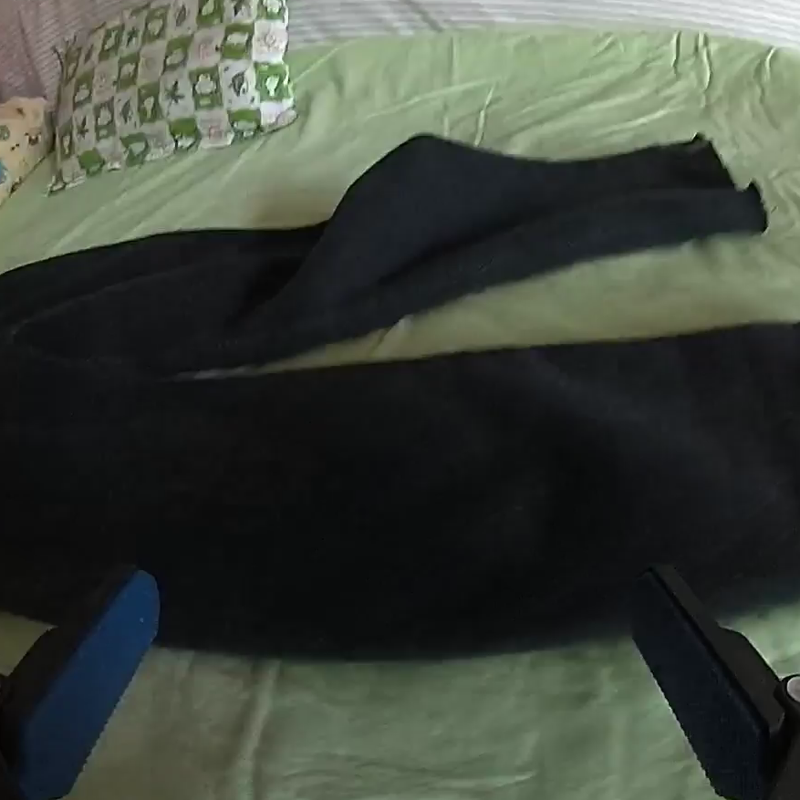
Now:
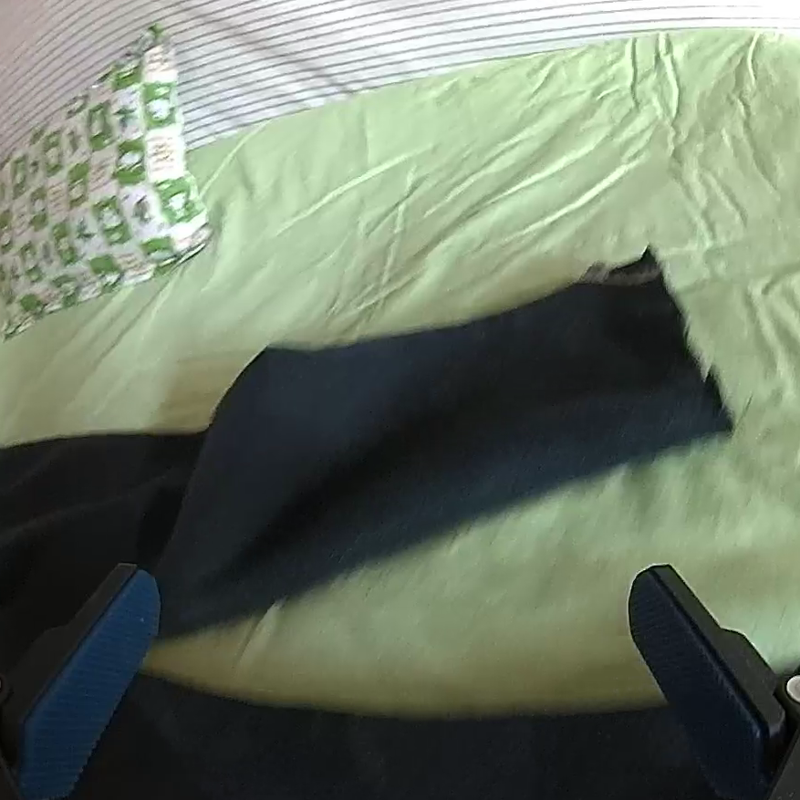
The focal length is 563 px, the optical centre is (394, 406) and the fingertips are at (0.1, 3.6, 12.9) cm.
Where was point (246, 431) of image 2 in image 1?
[390, 193]
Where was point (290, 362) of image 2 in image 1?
[438, 148]
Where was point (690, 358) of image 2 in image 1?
[733, 180]
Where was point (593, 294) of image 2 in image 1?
[659, 154]
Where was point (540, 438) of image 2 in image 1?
[632, 208]
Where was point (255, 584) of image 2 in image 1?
[390, 297]
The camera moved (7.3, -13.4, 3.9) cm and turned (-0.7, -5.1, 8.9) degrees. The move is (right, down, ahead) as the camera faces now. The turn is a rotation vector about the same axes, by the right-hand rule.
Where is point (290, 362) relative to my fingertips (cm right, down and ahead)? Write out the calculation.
In image 1: (438, 148)
Lens distortion: too large to triangulate
Depth by eye ≈ 24.8 cm
Right of the camera = (x - centre x) · depth / focal length = (290 - 394) · 24.8 / 563 = -4.6 cm
Down from the camera = (y - centre y) · depth / focal length = (362 - 406) · 24.8 / 563 = -1.9 cm
Offset = (right, down, depth) - fingertips = (-4.6, -1.9, 24.8) - (0.1, 3.6, 12.9) = (-4.7, -5.5, 11.9) cm
Between the fingers? no
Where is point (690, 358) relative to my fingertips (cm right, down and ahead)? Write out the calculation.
In image 1: (733, 180)
Lens distortion: too large to triangulate
Depth by eye ≈ 18.7 cm
Right of the camera ≈ 11.0 cm
Down from the camera ≈ -1.7 cm
Offset = (right, down, depth) - fingertips = (11.0, -1.7, 18.7) - (0.1, 3.6, 12.9) = (10.9, -5.3, 5.8) cm
Between the fingers? no
